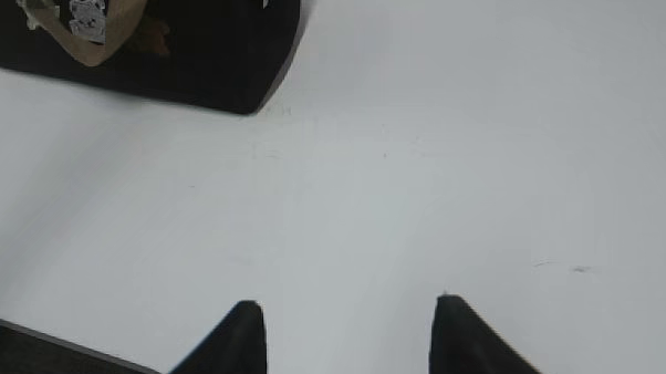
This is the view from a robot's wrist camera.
the bag located at [222, 39] axial distance ahead of gripper ... 324 millimetres.
gripper-frame in-plane fingertip move to the bag located at [222, 39] ... Left 88 millimetres, then up 34 millimetres.
